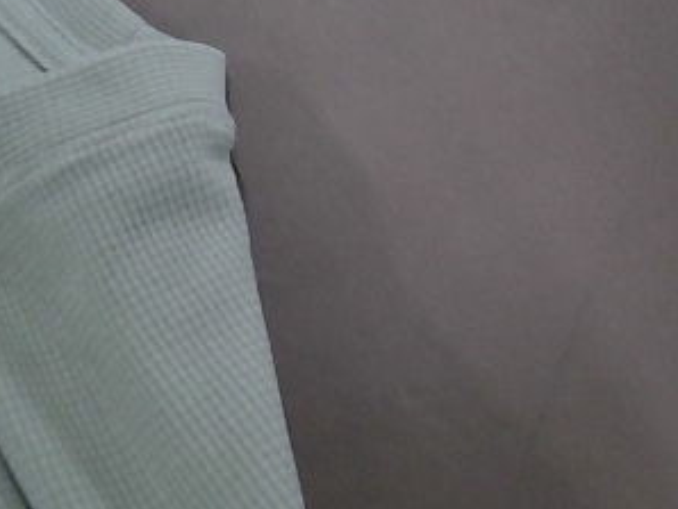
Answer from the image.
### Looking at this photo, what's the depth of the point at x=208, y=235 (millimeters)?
In this image, the depth of the point at x=208, y=235 is roughly 193 millimeters.

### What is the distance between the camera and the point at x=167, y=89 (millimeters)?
The estimated depth of the point at x=167, y=89 from the camera is 204 millimeters.

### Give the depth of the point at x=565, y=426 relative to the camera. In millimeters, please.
In camera coordinates, the point at x=565, y=426 has a depth of 211 millimeters.

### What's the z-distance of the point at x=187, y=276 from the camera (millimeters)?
The distance from the camera to the point at x=187, y=276 is 187 millimeters.

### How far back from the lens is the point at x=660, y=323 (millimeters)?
The scene depth at the point at x=660, y=323 is 214 millimeters.

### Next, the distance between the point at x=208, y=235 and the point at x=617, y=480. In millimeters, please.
Straight-line distance, the point at x=208, y=235 to the point at x=617, y=480: 93 millimeters.

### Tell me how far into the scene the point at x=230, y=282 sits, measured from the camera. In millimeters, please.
The point at x=230, y=282 is at a depth of 188 millimeters.

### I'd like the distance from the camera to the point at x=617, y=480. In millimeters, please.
The point at x=617, y=480 is at a depth of 208 millimeters.

